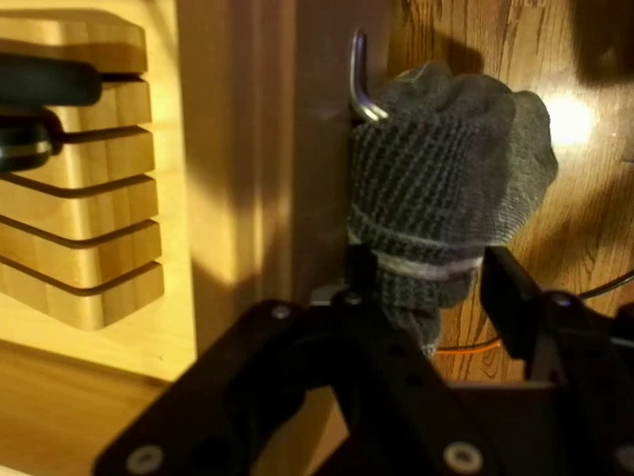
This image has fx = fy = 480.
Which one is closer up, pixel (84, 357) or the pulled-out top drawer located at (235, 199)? The pulled-out top drawer located at (235, 199)
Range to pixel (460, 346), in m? Around 1.05 m
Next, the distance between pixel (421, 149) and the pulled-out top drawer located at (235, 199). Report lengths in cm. Around 7 cm
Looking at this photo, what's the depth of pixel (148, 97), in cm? Around 21 cm
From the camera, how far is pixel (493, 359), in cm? Around 103 cm
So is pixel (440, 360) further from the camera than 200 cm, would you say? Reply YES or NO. NO
